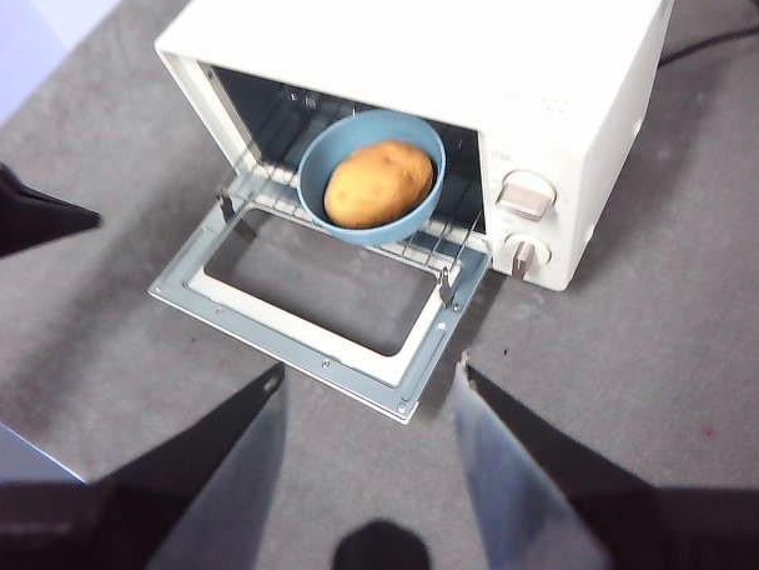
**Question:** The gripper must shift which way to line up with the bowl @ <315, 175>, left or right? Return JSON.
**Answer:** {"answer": "left"}

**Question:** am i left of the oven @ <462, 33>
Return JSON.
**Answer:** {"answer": true}

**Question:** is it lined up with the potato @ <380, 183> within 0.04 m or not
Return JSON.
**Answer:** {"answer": true}

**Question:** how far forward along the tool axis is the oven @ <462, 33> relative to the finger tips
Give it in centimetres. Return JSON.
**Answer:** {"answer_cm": 31.1}

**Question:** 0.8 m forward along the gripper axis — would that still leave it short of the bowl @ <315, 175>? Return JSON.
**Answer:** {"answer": false}

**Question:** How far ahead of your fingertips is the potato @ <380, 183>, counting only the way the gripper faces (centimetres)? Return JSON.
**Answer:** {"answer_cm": 31.1}

